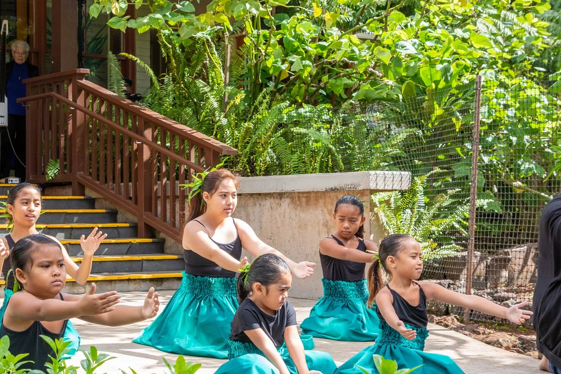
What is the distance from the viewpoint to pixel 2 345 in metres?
2.50

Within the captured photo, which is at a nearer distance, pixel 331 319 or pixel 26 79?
pixel 331 319

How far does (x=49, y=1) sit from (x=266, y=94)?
14.1ft

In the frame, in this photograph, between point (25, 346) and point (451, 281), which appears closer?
point (25, 346)

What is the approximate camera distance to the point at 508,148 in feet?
30.1

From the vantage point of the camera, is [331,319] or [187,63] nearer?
[331,319]

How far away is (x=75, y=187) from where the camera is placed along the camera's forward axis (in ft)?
33.9

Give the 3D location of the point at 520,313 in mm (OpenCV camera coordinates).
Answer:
(1111, 591, 4475)

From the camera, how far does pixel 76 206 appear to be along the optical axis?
10.1 meters

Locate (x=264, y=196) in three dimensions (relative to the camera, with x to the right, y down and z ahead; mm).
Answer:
(-163, 91, 9267)

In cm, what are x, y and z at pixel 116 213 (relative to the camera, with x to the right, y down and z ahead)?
(-181, 30, 1012)

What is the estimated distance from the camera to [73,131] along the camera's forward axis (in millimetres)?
10266

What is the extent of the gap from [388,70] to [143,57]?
16.9 feet

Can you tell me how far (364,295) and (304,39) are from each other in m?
3.78

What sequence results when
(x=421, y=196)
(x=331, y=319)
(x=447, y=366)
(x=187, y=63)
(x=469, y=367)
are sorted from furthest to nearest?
(x=187, y=63), (x=421, y=196), (x=331, y=319), (x=469, y=367), (x=447, y=366)

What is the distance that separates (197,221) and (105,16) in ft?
26.4

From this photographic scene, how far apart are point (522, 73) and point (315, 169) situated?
126 inches

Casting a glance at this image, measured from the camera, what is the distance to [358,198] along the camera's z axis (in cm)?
798

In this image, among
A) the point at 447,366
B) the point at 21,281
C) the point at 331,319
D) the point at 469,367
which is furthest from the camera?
the point at 331,319

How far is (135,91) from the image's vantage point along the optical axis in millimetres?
13289

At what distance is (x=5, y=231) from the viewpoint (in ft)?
30.3

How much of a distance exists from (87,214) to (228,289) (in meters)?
4.15

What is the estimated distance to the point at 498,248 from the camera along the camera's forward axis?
31.0 feet
